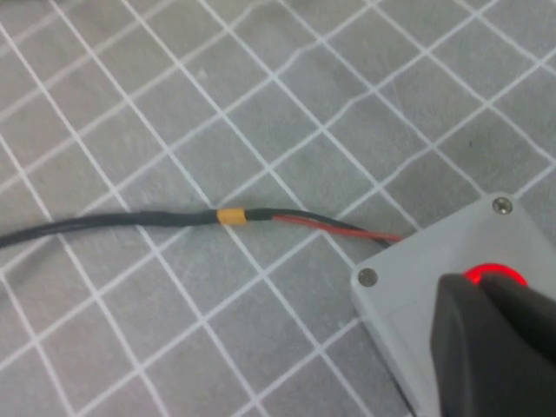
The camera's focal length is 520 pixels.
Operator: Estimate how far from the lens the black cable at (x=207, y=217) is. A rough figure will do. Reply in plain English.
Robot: About 29 cm.
